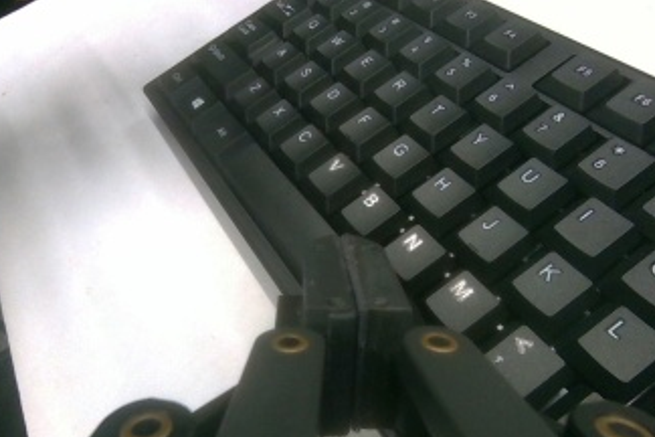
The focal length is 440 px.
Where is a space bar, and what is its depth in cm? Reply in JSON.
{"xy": [290, 223], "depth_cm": 13.9}
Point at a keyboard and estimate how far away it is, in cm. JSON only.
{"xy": [413, 124], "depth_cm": 14.3}
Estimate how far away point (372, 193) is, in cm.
13.3
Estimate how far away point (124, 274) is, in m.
0.169
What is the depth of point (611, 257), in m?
0.107
